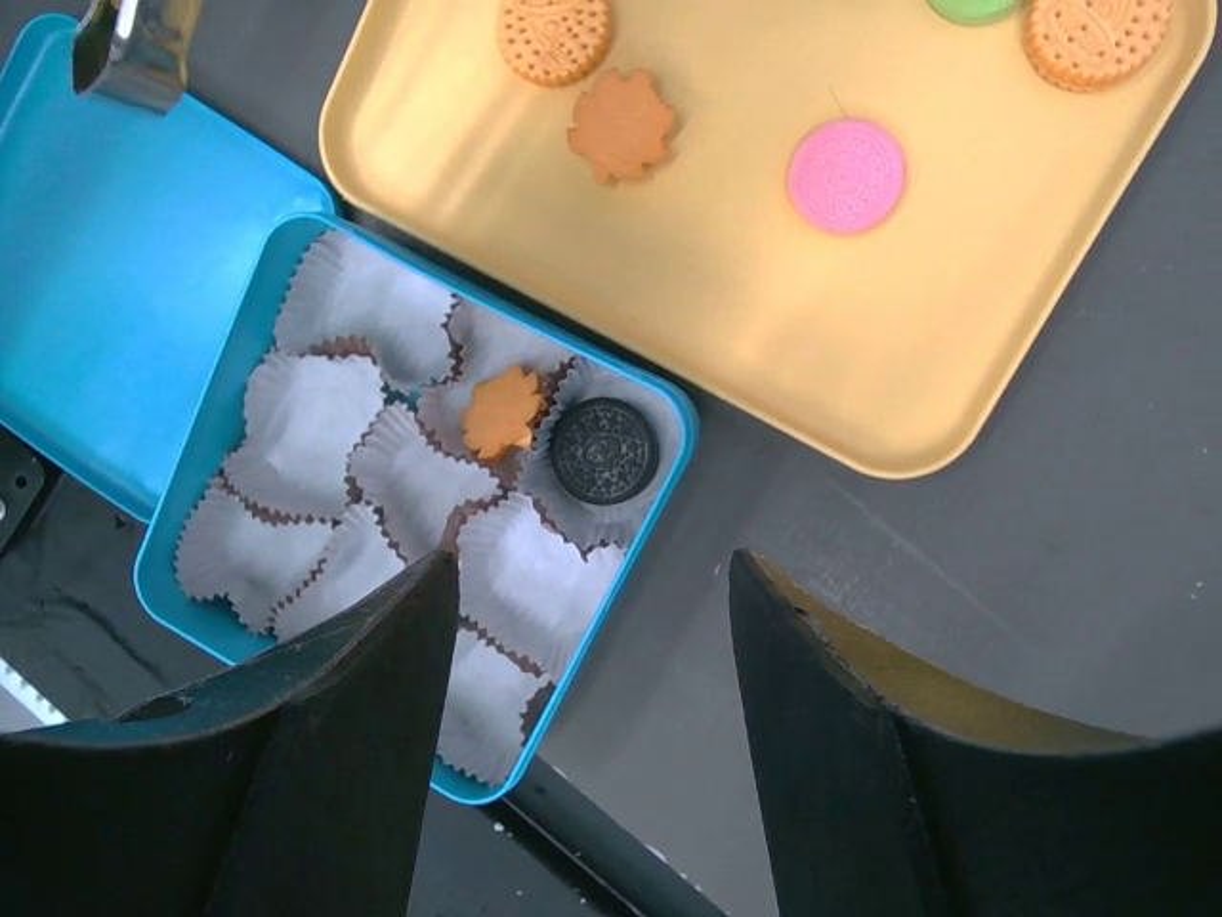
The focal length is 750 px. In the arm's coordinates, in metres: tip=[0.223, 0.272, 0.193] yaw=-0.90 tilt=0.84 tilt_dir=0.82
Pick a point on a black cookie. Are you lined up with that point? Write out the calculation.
Black cookie: at (604, 447)
Where the gripper would land if lowered straight down: (653, 505)
Error right in the image: about -0.025 m
Error up in the image: about 0.020 m
Image right, in the arm's axes = (cos(yaw), sin(yaw)) = (cos(-0.90), sin(-0.90)) = (0.622, -0.783)
Image up, in the arm's axes = (-sin(yaw), cos(yaw)) = (0.783, 0.622)
Move = error right * image right + error up * image up = -0.025 * (0.622, -0.783) + 0.020 * (0.783, 0.622) = (0.000, 0.032) m
Goal = tip + move = (0.223, 0.272) + (0.000, 0.032) = (0.223, 0.304) m
Distance to move = sqrt(0.000^2 + 0.032^2) = 0.032 m
Lined up (within 0.02 m)? 0.032 >= 0.02, so no
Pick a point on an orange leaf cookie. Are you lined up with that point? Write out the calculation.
Orange leaf cookie: at (621, 115)
Where the gripper would land if lowered straight down: (653, 505)
Error right in the image: about -0.017 m
Error up in the image: about 0.157 m
Image right, in the arm's axes = (cos(yaw), sin(yaw)) = (cos(-0.90), sin(-0.90)) = (0.622, -0.783)
Image up, in the arm's axes = (-sin(yaw), cos(yaw)) = (0.783, 0.622)
Move = error right * image right + error up * image up = -0.017 * (0.622, -0.783) + 0.157 * (0.783, 0.622) = (0.112, 0.111) m
Goal = tip + move = (0.223, 0.272) + (0.112, 0.111) = (0.335, 0.383) m
Distance to move = sqrt(0.112^2 + 0.111^2) = 0.158 m
Lined up (within 0.02 m)? 0.158 >= 0.02, so no
